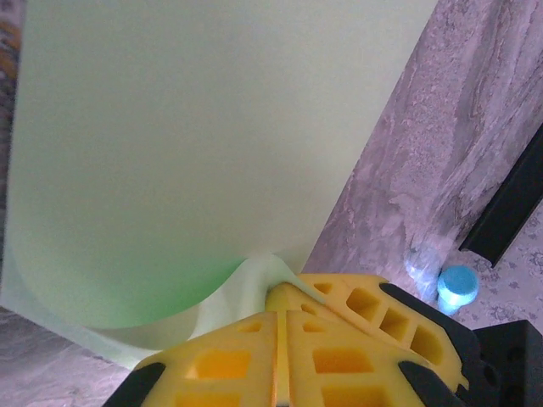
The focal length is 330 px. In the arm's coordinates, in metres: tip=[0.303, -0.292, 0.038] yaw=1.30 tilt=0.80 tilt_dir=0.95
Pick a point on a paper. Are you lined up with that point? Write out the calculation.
Paper: pixel (195, 136)
Where the gripper would land if it went straight down: (234, 285)
Gap right in the image ≈ -0.005 m
Gap up in the image ≈ 0.054 m
Image right, in the arm's axes = (cos(yaw), sin(yaw)) = (cos(1.30), sin(1.30)) = (0.267, 0.964)
Image up, in the arm's axes = (-sin(yaw), cos(yaw)) = (-0.964, 0.267)
Move = gap right × image right + gap up × image up = -0.005 × (0.267, 0.964) + 0.054 × (-0.964, 0.267) = (-0.053, 0.010) m
Goal = tip + move = (0.303, -0.292) + (-0.053, 0.010) = (0.250, -0.282) m
Length of the move = √((-0.053)² + 0.010²) = 0.054 m
Lined up (within 0.02 m)? 0.054 ≥ 0.02, so no
